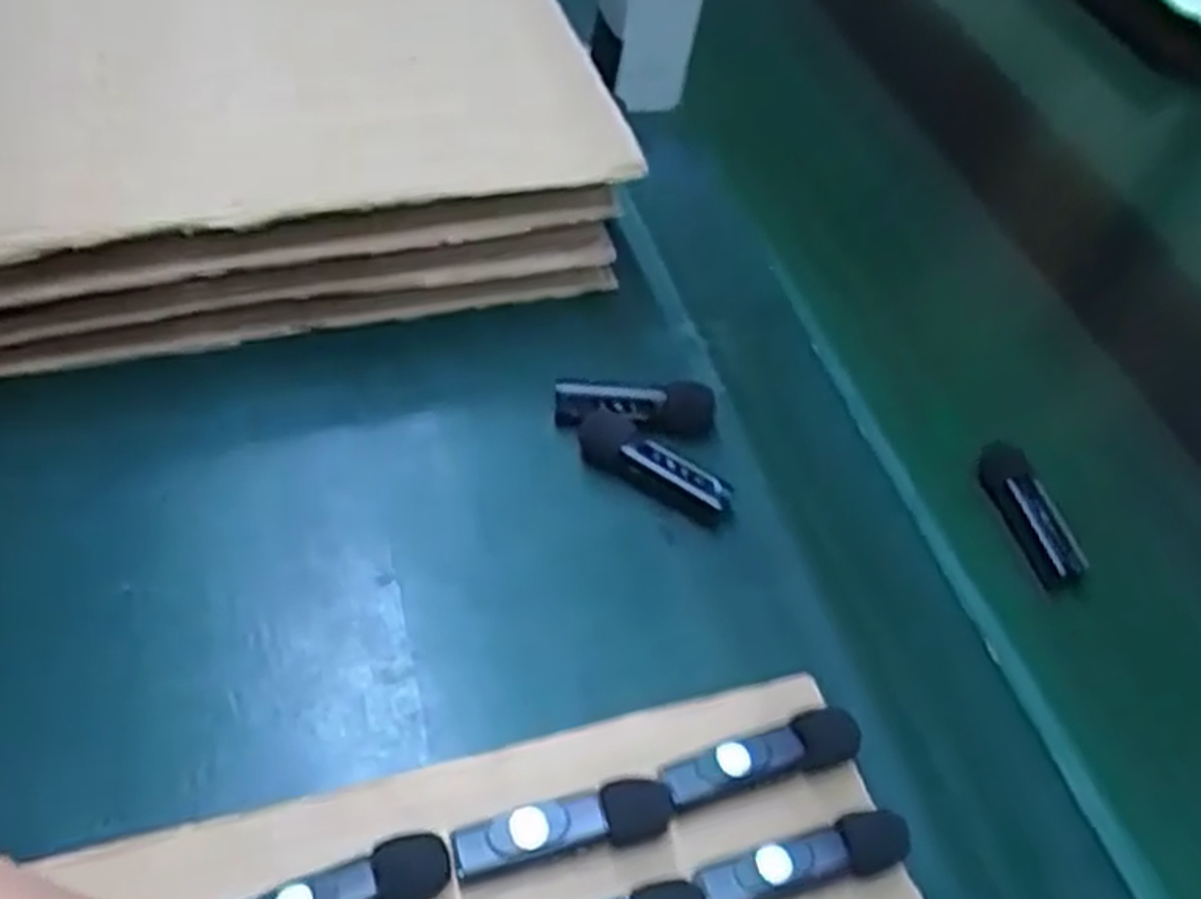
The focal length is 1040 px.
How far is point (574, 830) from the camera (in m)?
0.301
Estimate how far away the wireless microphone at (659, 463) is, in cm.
40.8
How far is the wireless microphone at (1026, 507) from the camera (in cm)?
42.2
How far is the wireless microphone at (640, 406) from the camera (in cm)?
42.3
